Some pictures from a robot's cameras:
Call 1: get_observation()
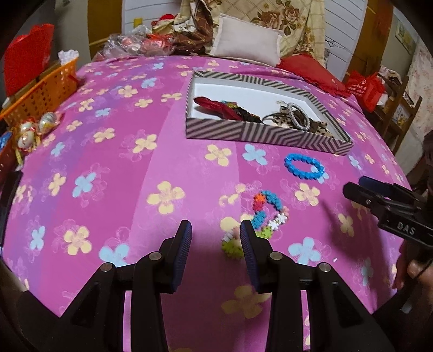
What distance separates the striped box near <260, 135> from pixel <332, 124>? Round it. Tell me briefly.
About 23 cm apart.
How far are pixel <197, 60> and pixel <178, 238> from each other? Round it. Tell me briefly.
The distance is about 67 cm.
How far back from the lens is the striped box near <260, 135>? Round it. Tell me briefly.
Maybe 23 cm.
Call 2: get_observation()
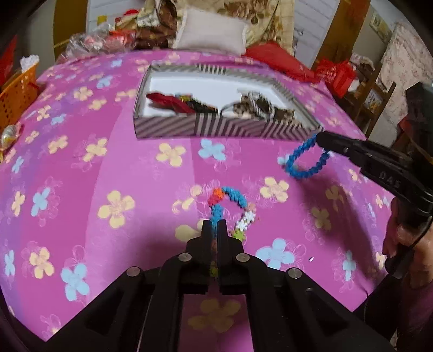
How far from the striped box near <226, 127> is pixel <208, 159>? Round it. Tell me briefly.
Around 5 cm, point to point.
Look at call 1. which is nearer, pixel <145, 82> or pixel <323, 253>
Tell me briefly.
It's pixel <323, 253>.
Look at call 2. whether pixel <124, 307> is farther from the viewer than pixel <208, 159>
no
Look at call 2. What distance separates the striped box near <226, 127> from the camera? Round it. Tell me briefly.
Depth: 21 cm.
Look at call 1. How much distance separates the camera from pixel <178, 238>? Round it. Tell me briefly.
9 cm, roughly.
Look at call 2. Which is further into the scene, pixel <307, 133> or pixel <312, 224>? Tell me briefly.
Pixel <307, 133> is further.
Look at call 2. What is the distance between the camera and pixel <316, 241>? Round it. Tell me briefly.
Roughly 17 cm from the viewpoint.
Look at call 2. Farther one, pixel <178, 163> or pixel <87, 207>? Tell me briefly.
The more distant is pixel <178, 163>.
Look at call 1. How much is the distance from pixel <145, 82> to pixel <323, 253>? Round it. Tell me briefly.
My estimate is 47 cm.
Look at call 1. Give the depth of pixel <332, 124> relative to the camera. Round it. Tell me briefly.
Estimated at 30 cm.
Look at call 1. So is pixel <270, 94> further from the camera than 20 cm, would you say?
yes
